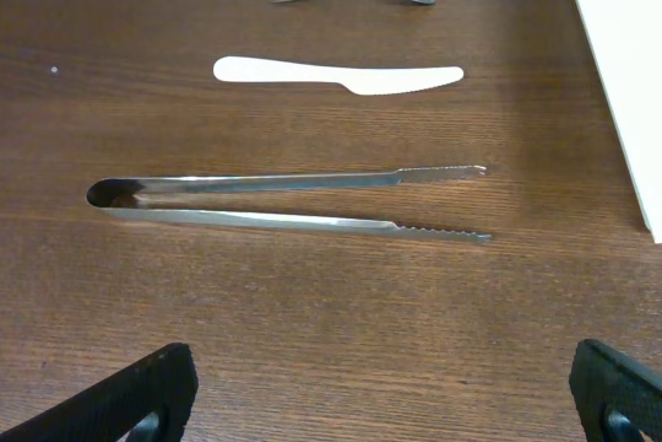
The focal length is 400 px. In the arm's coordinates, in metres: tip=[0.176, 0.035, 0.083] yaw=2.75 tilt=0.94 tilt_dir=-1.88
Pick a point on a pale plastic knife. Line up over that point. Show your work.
Pale plastic knife: pixel (239, 69)
Spot straight below the gripper: (404, 393)
Gap right in the picture ≈ -0.117 m
Gap up in the picture ≈ 0.213 m
Picture right, in the arm's axes = (cos(yaw), sin(yaw)) = (cos(2.75), sin(2.75)) = (-0.924, 0.382)
Picture up, in the arm's axes = (-sin(yaw), cos(yaw)) = (-0.382, -0.924)
Move = gap right × picture right + gap up × picture up = -0.117 × (-0.924, 0.382) + 0.213 × (-0.382, -0.924) = (0.027, -0.242) m
New position = tip + move = (0.176, 0.035) + (0.027, -0.242) = (0.203, -0.207) m
Distance to move = √(0.027² + (-0.242)²) = 0.244 m
Lined up before the move (within 0.02 m)? 0.244 ≥ 0.02, so no
